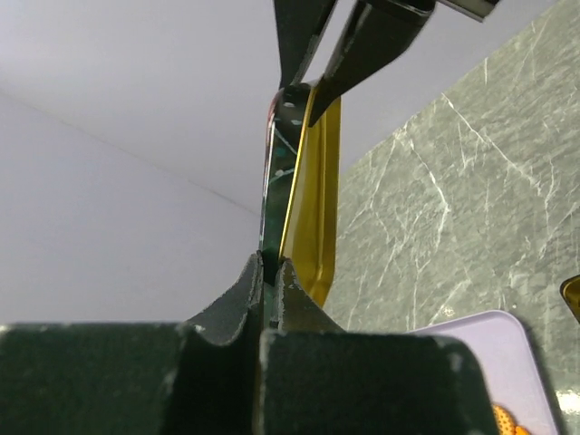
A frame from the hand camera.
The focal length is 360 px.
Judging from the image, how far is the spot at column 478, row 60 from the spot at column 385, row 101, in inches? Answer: 7.0in
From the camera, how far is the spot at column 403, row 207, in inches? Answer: 26.0in
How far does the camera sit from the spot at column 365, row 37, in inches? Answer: 5.1in
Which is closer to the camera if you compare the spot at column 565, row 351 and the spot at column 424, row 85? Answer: The spot at column 565, row 351
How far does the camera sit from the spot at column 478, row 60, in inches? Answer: 25.6in
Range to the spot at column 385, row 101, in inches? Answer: 28.6in
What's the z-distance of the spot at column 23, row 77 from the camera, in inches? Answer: 28.2in
